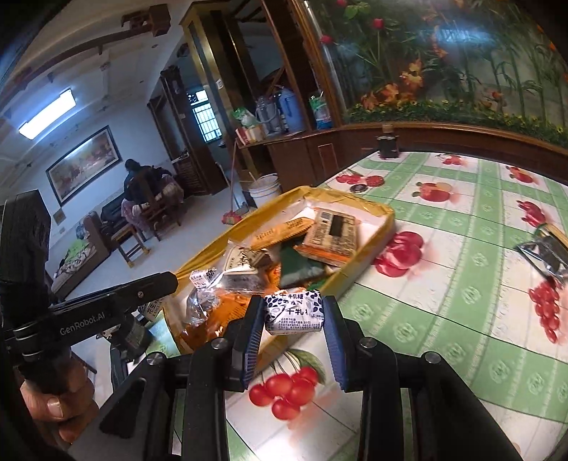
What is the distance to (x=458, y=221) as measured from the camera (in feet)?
0.800

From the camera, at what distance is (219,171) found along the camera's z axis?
365.7cm

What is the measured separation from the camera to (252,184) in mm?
2103

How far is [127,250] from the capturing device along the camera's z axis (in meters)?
2.869

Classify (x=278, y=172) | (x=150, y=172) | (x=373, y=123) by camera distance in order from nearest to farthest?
(x=373, y=123), (x=278, y=172), (x=150, y=172)

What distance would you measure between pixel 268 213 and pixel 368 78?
124.8 centimetres

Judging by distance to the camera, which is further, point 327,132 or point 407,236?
point 327,132

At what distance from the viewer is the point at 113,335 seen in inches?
7.64

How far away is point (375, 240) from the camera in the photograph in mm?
229

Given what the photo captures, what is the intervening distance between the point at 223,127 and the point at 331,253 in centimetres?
229.8

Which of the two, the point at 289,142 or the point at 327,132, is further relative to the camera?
the point at 289,142

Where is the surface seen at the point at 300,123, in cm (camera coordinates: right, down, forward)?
(11.9, -80.3, 151.3)

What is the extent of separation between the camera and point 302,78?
1318 millimetres

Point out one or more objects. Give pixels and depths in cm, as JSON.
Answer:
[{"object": "cracker box", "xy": [332, 233], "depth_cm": 24.9}, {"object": "green fruit-print tablecloth", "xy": [464, 295], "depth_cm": 15.7}, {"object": "matching white-and-blue packet", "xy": [294, 312], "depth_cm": 11.2}]

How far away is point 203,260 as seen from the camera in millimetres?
307

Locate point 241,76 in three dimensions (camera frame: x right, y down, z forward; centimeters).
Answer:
(-43.3, -154.9, 179.1)

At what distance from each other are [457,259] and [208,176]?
150.43 inches

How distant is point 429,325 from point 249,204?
2526mm
